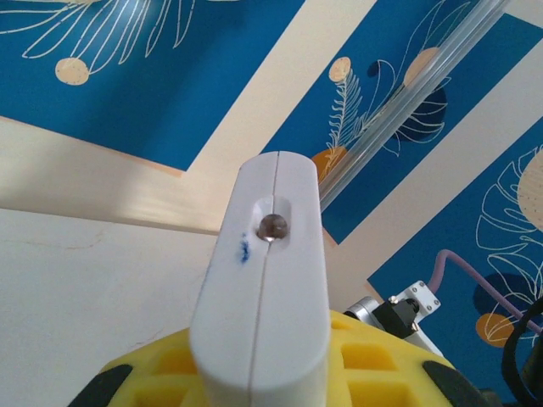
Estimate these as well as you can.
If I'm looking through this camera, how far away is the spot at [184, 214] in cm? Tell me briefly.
Estimated at 67.6 centimetres.
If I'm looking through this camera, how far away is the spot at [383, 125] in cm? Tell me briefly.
Estimated at 80.4 centimetres.
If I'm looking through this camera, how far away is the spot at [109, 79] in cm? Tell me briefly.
Estimated at 43.8 centimetres.
